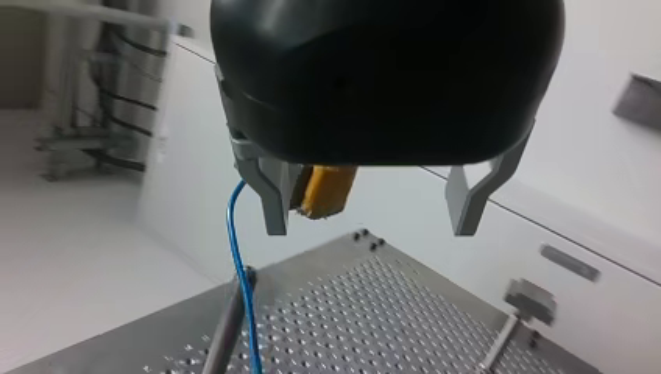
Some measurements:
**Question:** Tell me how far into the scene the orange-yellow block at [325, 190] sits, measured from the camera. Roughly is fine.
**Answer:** I'd say 225mm.

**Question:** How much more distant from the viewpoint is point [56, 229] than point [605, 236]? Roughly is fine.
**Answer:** 511mm more distance.

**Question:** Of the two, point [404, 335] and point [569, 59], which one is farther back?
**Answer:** Looks like point [569, 59].

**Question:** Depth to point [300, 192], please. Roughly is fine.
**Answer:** Close to 226mm.

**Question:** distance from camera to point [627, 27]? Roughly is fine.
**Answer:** Its depth is about 1108mm.

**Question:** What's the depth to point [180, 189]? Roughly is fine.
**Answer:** Approximately 1624mm.

